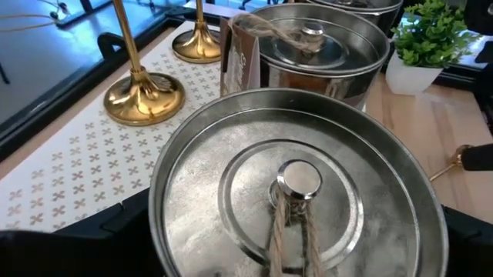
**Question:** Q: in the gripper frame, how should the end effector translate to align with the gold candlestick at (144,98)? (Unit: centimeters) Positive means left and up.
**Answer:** [9.5, 1.9]

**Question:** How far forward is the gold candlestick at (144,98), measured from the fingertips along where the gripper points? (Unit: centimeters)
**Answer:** 10.4

